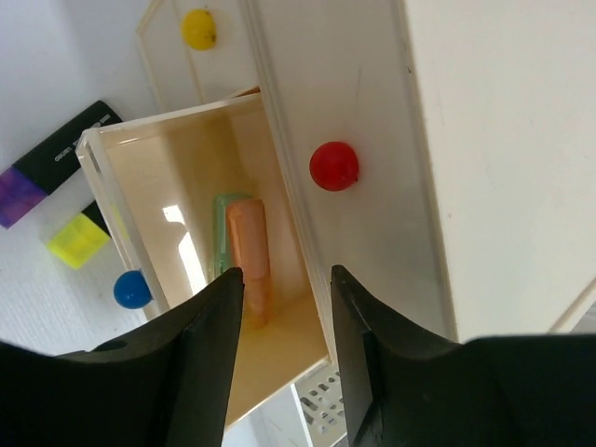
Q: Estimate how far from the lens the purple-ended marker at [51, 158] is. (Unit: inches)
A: 9.5
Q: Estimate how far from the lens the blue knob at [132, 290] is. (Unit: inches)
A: 7.0
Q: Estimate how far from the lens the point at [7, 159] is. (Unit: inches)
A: 9.4
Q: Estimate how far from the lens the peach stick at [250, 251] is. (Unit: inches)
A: 8.7
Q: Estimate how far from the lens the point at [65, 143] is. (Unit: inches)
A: 9.7
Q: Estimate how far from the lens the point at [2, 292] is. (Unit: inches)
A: 9.6
